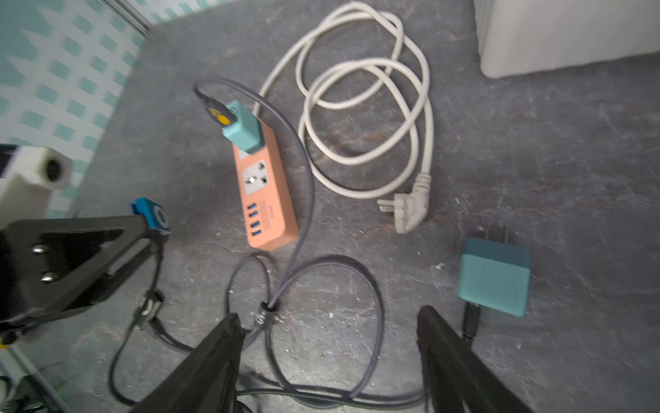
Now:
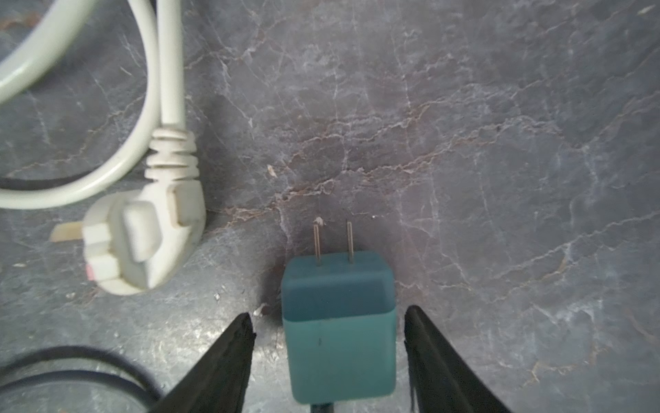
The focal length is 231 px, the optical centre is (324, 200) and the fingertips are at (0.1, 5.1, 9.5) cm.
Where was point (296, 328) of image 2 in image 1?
[471, 260]
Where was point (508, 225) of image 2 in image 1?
[625, 259]
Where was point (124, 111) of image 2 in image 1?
[395, 168]
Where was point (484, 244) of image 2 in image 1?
[604, 267]
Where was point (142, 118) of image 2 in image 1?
[406, 170]
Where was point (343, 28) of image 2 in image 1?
[505, 144]
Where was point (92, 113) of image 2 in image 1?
[382, 168]
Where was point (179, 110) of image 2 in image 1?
[428, 168]
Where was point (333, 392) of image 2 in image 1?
[486, 296]
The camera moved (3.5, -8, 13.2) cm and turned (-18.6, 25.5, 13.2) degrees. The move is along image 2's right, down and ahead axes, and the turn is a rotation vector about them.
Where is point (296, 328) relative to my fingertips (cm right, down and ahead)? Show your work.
Match in image 1: (471, 260)
Lens distortion: small
With the camera's turn undone = (471, 260) rotated by (18.6, -25.5, -13.2) degrees = (352, 161)
Shift in y = 161 - 328 = -167 px
Pixels from centre = 161 - 200 = -39 px
Depth = (focal length · move down - pixels from centre · move ahead) / shift = (231 · (-8) - (-39) · 13.2) / (-167) = (-1848 - (-514.8)) / (-167) = -1333.2 / (-167) = 8.0 cm
Right of the camera ≈ -1.0 cm
Down from the camera ≈ 4.1 cm
From the fingertips = (right, down, depth) - fingertips = (-1.0, 4.1, 8.0) - (0.1, 5.1, 9.5) = (-1.1, -1.0, -1.5) cm
Would closing now pinch that exact spot? maybe
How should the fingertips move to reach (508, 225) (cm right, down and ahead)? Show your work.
Match in image 1: (625, 259)
Lens distortion: small
With the camera's turn undone = (625, 259) rotated by (18.6, -25.5, -13.2) degrees = (440, 137)
Shift in y = 137 - 225 = -88 px
Pixels from centre = 137 - 200 = -63 px
Depth = (focal length · move down - pixels from centre · move ahead) / shift = (231 · (-8) - (-63) · 13.2) / (-88) = (-1848 - (-831.6)) / (-88) = -1016.4 / (-88) = 11.5 cm
Right of the camera = (x - centre x) · depth / focal length = (508 - 324) · 11.5 / 231 = 9.2 cm
Down from the camera = (y - centre y) · depth / focal length = (225 - 200) · 11.5 / 231 = 1.2 cm
From the fingertips = (right, down, depth) - fingertips = (9.2, 1.2, 11.5) - (0.1, 5.1, 9.5) = (9.1, -3.9, 2.0) cm
Would closing now pinch that exact spot? no
